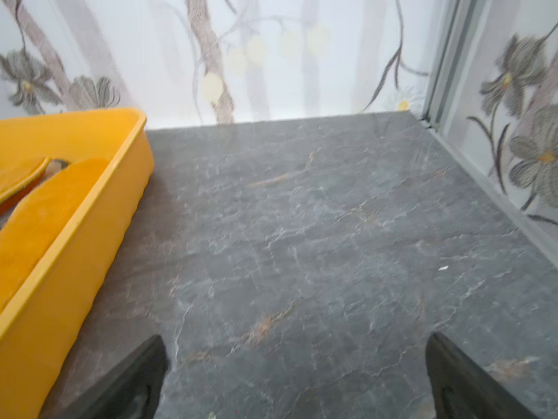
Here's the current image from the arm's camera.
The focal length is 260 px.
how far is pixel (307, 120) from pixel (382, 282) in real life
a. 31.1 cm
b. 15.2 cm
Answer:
a
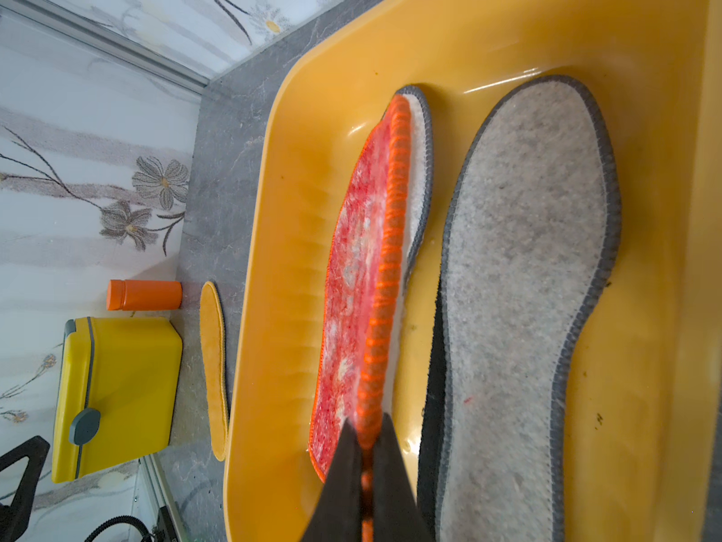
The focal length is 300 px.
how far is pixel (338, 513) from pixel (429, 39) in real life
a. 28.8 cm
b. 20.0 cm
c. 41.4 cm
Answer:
b
